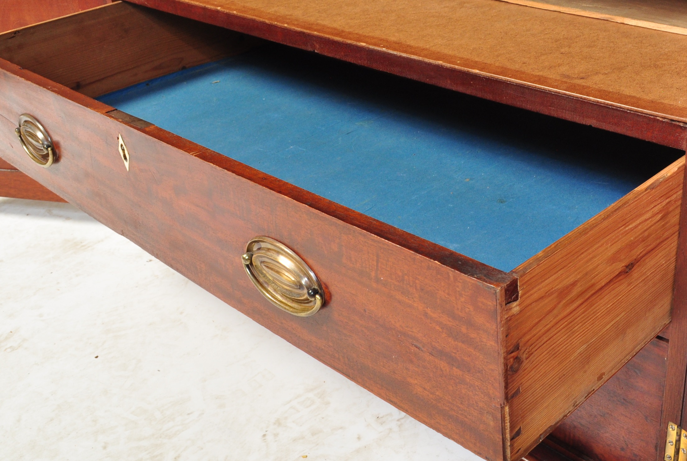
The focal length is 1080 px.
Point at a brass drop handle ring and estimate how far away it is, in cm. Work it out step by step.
Pixel: (282, 276)
Edge pixels: (248, 243), (318, 310)
Span in the image = √((318 - 248)² + (310 - 243)²) = 97 px
Physical span ≈ 8.2 cm
Distance = focal length · physical span / span in the image = 1080 · 8.2 / 97 = 91.3 cm
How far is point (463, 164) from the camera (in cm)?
106.4
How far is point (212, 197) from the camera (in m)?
0.942
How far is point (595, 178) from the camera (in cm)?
100.9
